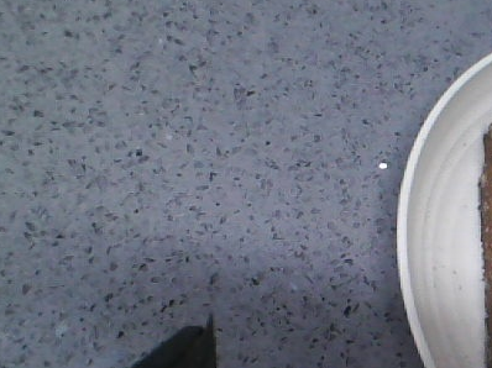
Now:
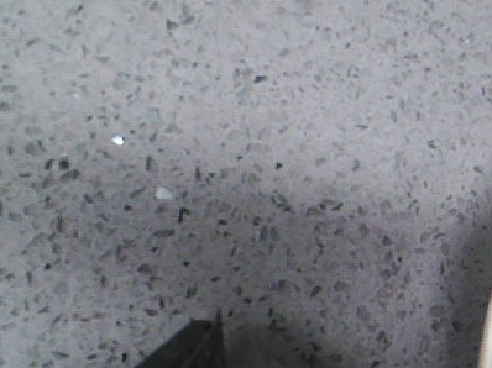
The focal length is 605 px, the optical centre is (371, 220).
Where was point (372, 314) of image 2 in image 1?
[337, 225]
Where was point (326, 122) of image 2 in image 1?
[295, 114]
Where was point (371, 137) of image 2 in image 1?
[325, 121]
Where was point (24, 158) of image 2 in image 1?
[117, 151]
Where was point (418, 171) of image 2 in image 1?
[357, 138]
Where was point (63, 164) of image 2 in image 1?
[140, 153]
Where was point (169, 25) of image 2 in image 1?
[192, 68]
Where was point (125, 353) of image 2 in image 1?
[188, 256]
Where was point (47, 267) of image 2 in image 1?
[138, 210]
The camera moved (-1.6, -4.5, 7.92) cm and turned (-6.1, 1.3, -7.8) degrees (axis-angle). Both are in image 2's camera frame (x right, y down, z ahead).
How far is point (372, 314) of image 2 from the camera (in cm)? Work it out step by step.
Match in image 1: (337, 225)
Lens distortion: small
With the camera's turn undone = (337, 225) rotated by (6.1, -1.3, 7.8) degrees = (327, 155)
Shift in y = 155 - 314 = -159 px
Pixels from centre = 155 - 220 = -65 px
Depth = (focal length * move down - pixels from centre * move ahead) / shift = (605 * (-4.5) - (-65) * 7.92) / (-159) = (-2722.5 - (-514.8)) / (-159) = -2207.7 / (-159) = 13.9 cm
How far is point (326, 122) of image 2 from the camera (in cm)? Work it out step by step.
Match in image 1: (295, 114)
Lens distortion: small
With the camera's turn undone = (295, 114) rotated by (6.1, -1.3, 7.8) degrees = (299, 35)
Shift in y = 35 - 122 = -87 px
Pixels from centre = 35 - 220 = -185 px
Depth = (focal length * move down - pixels from centre * move ahead) / shift = (605 * (-4.5) - (-185) * 7.92) / (-87) = (-2722.5 - (-1465.2)) / (-87) = -1257.3 / (-87) = 14.5 cm
